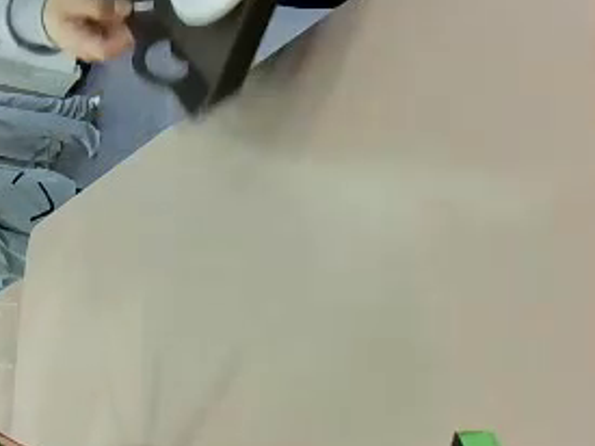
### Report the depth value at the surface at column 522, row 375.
I'd say 36.6 cm.

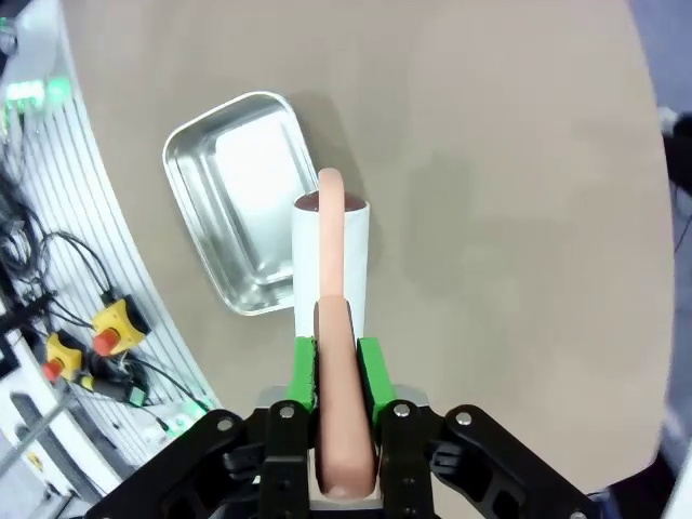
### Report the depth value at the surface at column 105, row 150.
I'd say 37.9 cm.

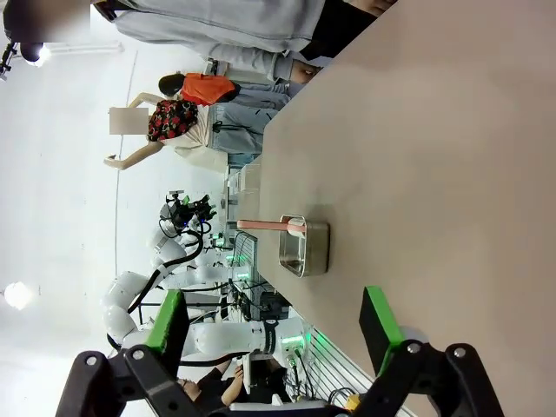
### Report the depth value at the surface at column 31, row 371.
I'd say 283.1 cm.

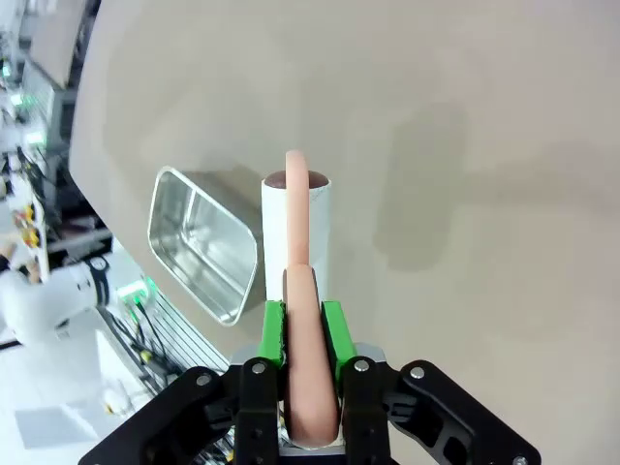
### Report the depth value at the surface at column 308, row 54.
I'd say 32.5 cm.

